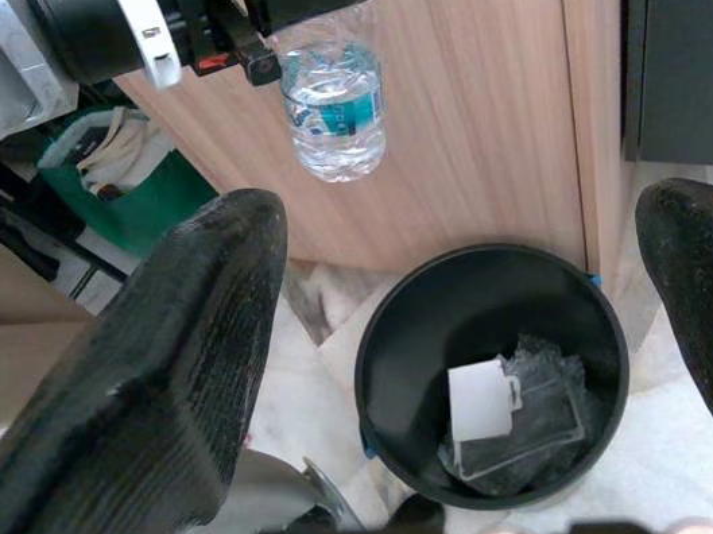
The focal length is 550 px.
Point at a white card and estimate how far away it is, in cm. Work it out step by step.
Location: (481, 398)
Endpoints: (475, 364), (490, 437)
Apparent span = √((490 - 475)² + (437 - 364)²) = 75 px
Actual span ≈ 8.6 cm
Distance from the camera = focal length · actual span / apparent span = 550 · 8.6 / 75 = 63.1 cm
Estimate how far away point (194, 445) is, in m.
0.066
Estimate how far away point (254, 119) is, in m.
0.599
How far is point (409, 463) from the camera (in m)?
0.598
